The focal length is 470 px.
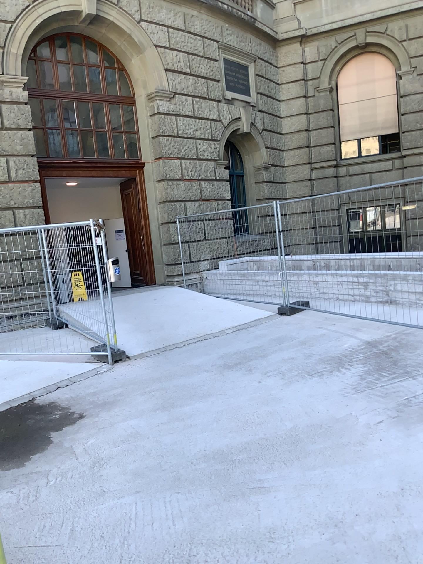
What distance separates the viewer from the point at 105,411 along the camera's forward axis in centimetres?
459

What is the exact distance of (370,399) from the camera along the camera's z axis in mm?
4109

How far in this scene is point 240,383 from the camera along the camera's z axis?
16.4ft

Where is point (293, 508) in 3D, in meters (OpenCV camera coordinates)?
(0.47, 1.33, 2.68)

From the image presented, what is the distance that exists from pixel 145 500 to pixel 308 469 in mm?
1074

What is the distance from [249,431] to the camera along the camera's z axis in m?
3.78

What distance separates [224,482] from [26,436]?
213 centimetres

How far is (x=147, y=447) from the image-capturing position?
12.2 feet

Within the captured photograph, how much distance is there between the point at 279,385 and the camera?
15.6 feet

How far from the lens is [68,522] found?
284 cm

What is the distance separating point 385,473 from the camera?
9.63 feet

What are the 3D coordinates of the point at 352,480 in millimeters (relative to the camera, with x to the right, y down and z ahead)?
(878, 1264, 2896)

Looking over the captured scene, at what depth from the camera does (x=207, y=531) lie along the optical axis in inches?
101

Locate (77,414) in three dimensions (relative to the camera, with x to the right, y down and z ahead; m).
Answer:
(-1.31, 1.36, 4.60)
